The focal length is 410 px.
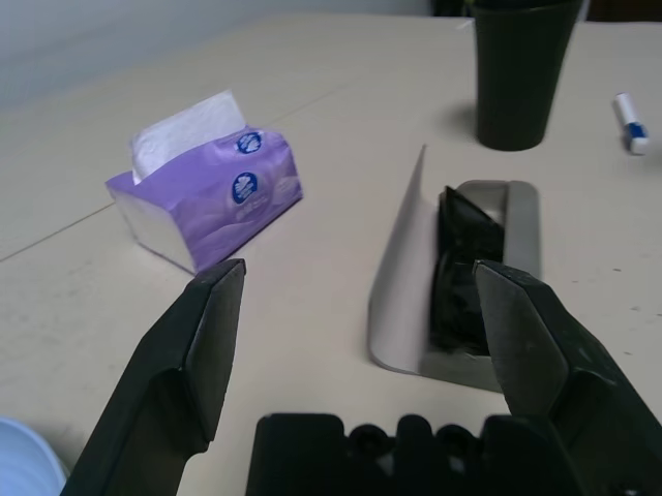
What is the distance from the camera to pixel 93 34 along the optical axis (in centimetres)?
122.0

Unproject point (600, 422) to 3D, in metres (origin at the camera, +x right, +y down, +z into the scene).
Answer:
(0.049, 0.031, 0.072)

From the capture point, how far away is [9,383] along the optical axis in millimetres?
250

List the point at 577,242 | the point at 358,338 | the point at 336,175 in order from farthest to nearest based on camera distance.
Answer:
the point at 336,175 > the point at 577,242 > the point at 358,338

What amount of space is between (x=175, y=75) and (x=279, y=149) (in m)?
0.560

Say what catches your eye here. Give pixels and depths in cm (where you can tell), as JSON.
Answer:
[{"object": "marker pen", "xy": [630, 125], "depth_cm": 33.5}, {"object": "grey glasses case", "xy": [404, 284]}]

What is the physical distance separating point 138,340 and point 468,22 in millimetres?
735

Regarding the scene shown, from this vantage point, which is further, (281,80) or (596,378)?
(281,80)

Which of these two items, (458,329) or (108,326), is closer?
(458,329)

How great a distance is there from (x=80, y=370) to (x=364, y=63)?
21.79 inches

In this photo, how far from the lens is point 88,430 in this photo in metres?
0.215

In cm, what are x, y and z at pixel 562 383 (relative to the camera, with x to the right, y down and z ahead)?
(4.5, 2.6, 7.7)

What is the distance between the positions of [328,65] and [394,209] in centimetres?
41.6

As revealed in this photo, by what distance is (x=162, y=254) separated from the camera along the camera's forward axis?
31.8 cm

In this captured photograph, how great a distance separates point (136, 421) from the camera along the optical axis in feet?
0.218

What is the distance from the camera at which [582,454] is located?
75 millimetres

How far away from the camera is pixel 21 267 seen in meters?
0.347

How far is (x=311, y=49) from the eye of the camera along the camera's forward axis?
73.8 cm
